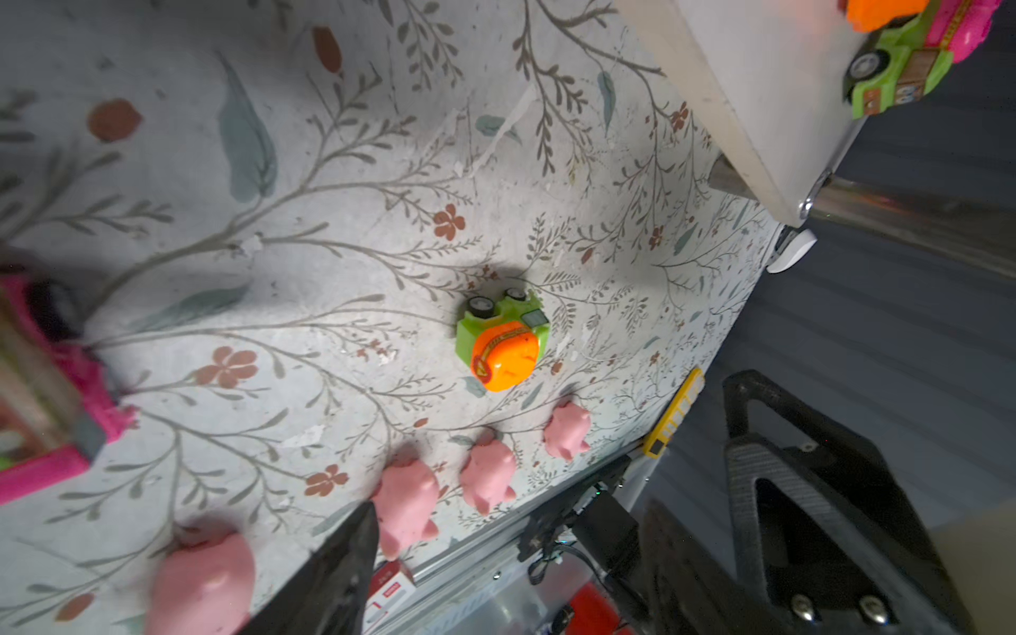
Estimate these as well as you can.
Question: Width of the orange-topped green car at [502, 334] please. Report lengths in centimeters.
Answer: Just about 4.5 centimeters.

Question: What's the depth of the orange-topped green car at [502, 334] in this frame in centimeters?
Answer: The depth is 15.1 centimeters.

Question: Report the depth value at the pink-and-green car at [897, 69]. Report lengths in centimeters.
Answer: It's roughly 15.6 centimeters from the lens.

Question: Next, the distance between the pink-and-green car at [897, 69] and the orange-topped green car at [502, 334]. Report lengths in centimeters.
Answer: It comes to 20.5 centimeters.

